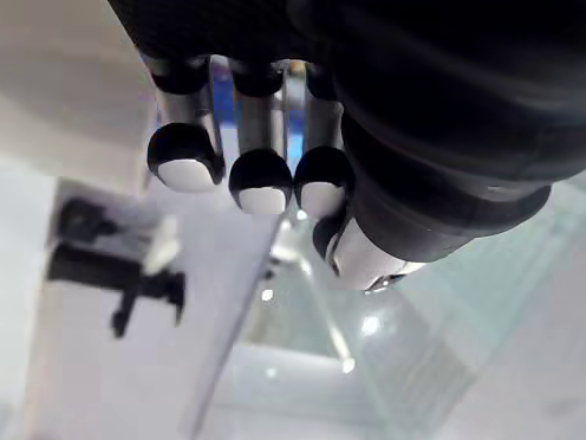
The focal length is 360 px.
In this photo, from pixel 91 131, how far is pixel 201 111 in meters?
0.200

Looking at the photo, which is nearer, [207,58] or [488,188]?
[488,188]

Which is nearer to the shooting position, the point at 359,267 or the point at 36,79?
the point at 359,267

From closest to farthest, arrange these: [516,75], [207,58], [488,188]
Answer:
[516,75], [488,188], [207,58]

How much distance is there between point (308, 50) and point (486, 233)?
0.185ft

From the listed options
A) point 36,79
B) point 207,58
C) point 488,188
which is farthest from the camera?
point 36,79

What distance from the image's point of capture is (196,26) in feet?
0.257

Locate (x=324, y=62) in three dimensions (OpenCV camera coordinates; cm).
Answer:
(0.7, -3.5, 8.1)

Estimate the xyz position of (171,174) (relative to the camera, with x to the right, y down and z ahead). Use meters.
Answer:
(-0.037, -0.014, 0.110)

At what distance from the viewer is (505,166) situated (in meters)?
0.060

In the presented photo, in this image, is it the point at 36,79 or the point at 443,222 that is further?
the point at 36,79

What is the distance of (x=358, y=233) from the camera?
0.100 m

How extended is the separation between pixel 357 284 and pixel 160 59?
0.290 feet

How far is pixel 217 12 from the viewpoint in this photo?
7.3 centimetres

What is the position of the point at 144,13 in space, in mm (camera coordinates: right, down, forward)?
(-31, -42, 77)

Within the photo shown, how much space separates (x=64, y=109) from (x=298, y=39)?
0.246m

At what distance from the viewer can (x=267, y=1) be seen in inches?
2.65

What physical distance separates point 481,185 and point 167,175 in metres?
0.086

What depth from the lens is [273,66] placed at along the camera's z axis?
0.109m

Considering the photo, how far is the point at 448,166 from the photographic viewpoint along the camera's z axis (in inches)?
2.49

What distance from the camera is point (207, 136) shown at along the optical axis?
0.378 feet

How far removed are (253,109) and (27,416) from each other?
2.543 feet

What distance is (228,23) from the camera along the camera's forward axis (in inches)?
2.96
